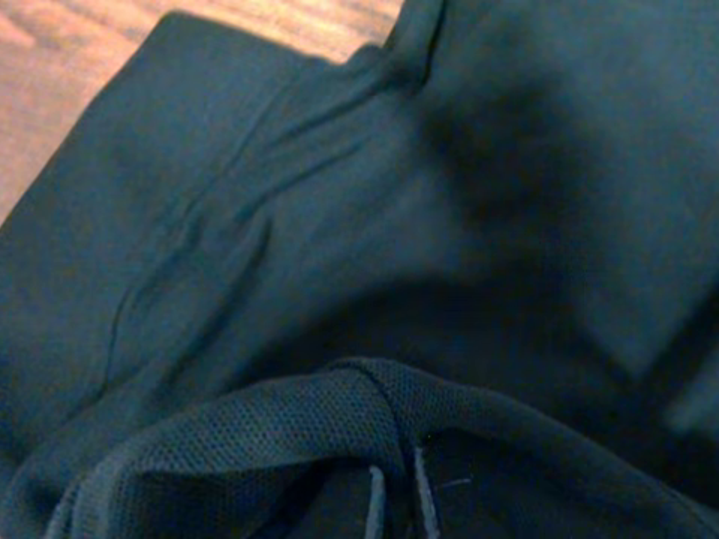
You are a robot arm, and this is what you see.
how far away is the spot at (608, 285) from the spot at (0, 204)
(in centimeters) Leave out the unit.
22.2
Is it the spot at (465, 313) or the spot at (442, 499) that's closer to the camera?
spot at (442, 499)
Check whether the distance from the camera to the spot at (608, 285) exceeds 7 centimeters.
Yes
What distance is the spot at (346, 306) from the camera at? (in centimeters) Leave out the unit.
16.6
Depth of the spot at (584, 241) from the viewer? (in centimeters) Leave out the unit.
17.1
What depth would a depth sensor at the camera report for the spot at (0, 204)? (in centimeters) Leave out the unit.
18.6
Say whether the spot at (662, 364) is located less than 40 centimeters from the camera that shot this.
Yes
